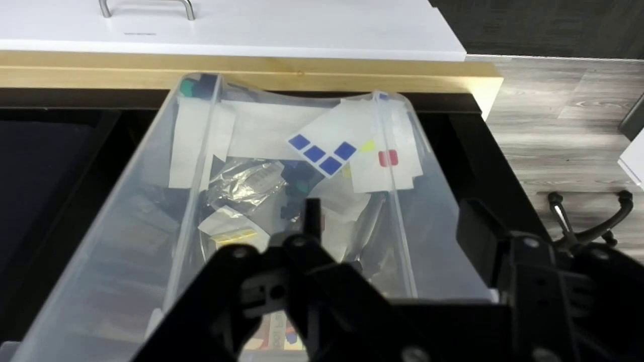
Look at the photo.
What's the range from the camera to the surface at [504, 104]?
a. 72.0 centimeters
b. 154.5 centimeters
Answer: b. 154.5 centimeters
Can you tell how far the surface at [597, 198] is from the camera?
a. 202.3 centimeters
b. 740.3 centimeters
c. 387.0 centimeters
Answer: a. 202.3 centimeters
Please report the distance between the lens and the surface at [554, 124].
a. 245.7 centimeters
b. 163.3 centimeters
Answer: b. 163.3 centimeters
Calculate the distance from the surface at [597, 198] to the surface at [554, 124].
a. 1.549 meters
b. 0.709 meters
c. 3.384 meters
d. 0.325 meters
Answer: b. 0.709 meters
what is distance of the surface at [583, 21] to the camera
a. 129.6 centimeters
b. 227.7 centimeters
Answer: a. 129.6 centimeters
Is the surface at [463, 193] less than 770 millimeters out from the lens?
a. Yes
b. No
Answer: a. Yes
